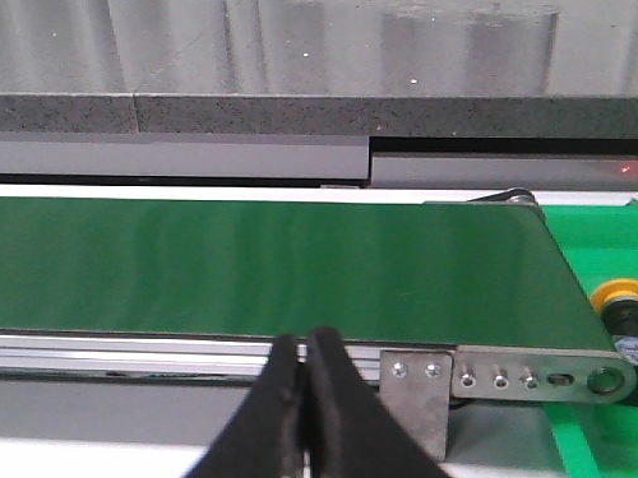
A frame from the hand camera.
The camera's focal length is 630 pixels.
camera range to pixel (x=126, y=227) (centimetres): 39.8
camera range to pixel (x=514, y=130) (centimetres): 56.7
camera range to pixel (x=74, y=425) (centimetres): 35.0
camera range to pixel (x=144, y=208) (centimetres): 42.1
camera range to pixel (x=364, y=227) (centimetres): 39.8
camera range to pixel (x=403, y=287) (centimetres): 34.0
